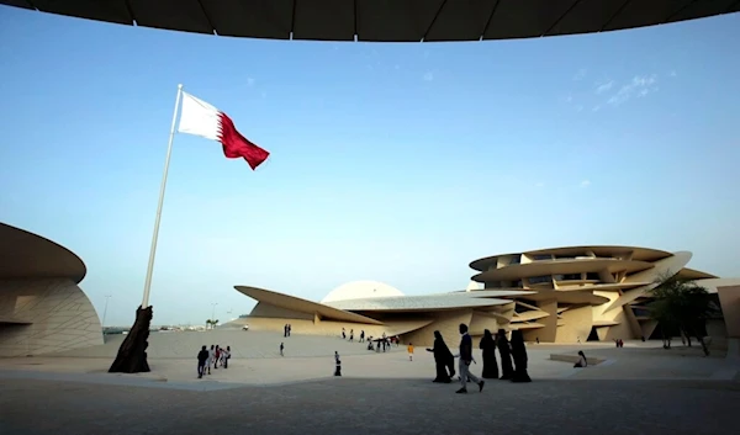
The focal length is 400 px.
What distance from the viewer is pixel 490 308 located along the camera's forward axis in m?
50.0

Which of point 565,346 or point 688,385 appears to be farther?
point 565,346

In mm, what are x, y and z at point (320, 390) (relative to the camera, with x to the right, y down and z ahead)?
(-1074, 3711, 8516)

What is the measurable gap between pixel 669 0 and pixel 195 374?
17.5 m

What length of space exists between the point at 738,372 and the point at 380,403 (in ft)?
30.8

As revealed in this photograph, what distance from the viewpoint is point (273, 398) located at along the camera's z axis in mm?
7195

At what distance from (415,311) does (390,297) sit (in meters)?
4.69

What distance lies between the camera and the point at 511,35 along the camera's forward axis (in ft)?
13.8

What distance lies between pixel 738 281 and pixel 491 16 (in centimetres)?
7809

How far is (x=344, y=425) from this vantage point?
4961mm

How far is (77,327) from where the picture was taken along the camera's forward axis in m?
26.1

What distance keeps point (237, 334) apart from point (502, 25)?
35257 mm

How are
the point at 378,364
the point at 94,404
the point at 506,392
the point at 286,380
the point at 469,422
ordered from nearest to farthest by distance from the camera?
the point at 469,422 → the point at 94,404 → the point at 506,392 → the point at 286,380 → the point at 378,364

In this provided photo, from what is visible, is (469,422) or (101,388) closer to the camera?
(469,422)

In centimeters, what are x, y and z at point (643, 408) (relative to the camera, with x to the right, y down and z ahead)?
(404, 283, 586)

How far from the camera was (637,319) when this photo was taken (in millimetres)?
57375

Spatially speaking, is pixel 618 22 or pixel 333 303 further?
pixel 333 303

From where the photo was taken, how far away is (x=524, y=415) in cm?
547

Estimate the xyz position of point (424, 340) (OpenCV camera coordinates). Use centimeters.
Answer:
(687, 1545, 4962)

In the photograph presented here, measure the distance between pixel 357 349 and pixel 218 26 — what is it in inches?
1258

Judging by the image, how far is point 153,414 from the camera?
569cm

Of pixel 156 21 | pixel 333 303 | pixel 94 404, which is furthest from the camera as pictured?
pixel 333 303

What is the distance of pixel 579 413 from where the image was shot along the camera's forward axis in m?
5.57
